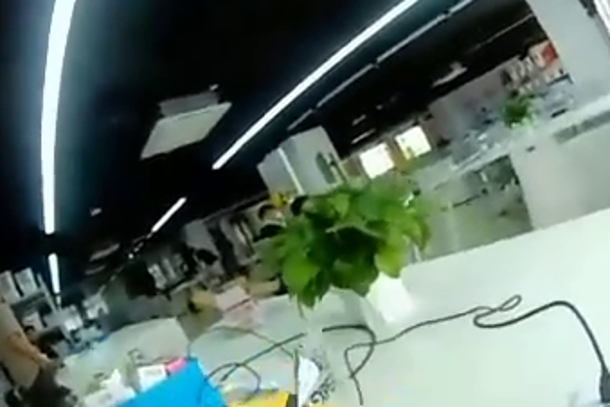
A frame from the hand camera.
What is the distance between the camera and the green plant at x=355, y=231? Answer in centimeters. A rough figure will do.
roughly 71 centimeters
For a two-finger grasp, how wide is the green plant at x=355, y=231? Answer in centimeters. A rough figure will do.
roughly 20 centimeters
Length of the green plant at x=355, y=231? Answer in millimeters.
roughly 316 millimeters
